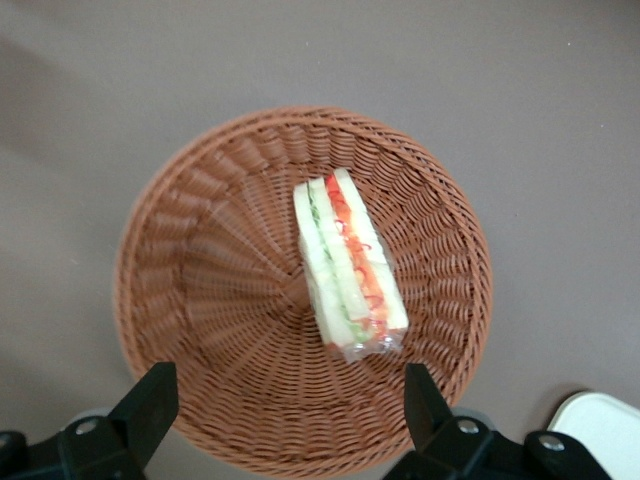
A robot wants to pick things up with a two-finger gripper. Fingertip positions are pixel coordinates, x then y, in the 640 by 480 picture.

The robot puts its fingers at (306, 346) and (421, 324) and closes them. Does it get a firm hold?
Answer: Yes

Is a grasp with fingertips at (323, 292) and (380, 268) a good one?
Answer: No

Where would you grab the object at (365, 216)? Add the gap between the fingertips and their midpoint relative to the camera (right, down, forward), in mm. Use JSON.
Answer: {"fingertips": [[299, 295], [402, 256]], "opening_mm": 71, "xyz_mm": [18, 20, 253]}

